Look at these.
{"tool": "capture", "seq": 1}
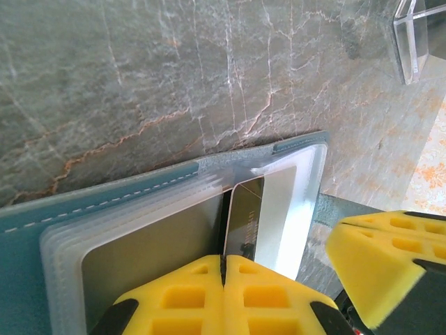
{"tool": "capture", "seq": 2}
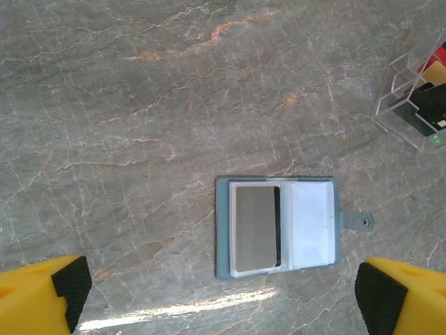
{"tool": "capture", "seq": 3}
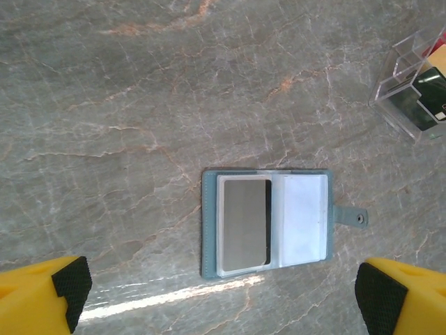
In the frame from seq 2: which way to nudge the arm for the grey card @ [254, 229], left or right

right

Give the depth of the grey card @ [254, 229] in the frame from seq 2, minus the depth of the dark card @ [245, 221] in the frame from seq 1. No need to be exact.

182mm

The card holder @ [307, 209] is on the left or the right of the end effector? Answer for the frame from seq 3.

right

